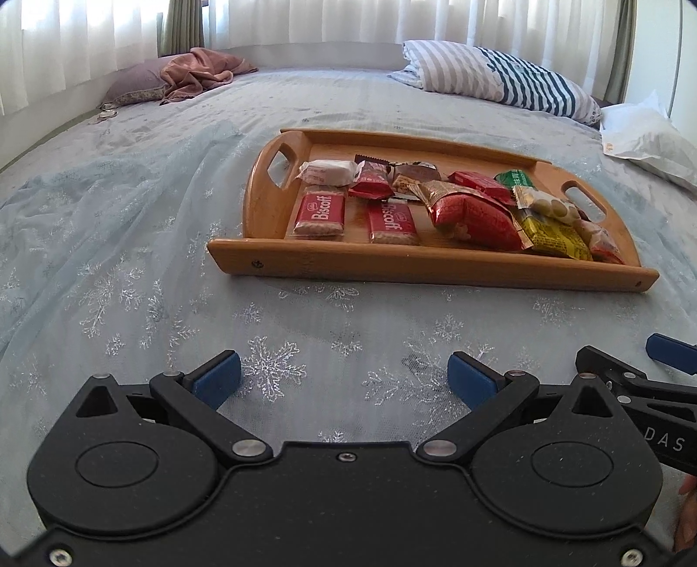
I want the one farther from the camera, the surface at 487,342 or the surface at 124,121. Tell me briefly.
Answer:
The surface at 124,121.
Can you tell how far the surface at 157,449 is from the camera in millimetres? Tell me briefly.
Answer:
The depth is 52 millimetres.
Between the surface at 351,285 and the surface at 337,56, which is at greater depth? Tell me briefly.
Answer:
The surface at 337,56 is further away.
Range to the surface at 562,66 in millimetres? Tell me briefly.
Answer:
Looks like 1174 millimetres.
Estimate the real-world distance between the surface at 487,342 and the surface at 300,326. Give it in millimetres. Tell me briefly.
Answer:
About 106 millimetres, straight-line.
Find the depth of the surface at 300,326. Give it in millimetres. Tell me briefly.
Answer:
I'd say 177 millimetres.
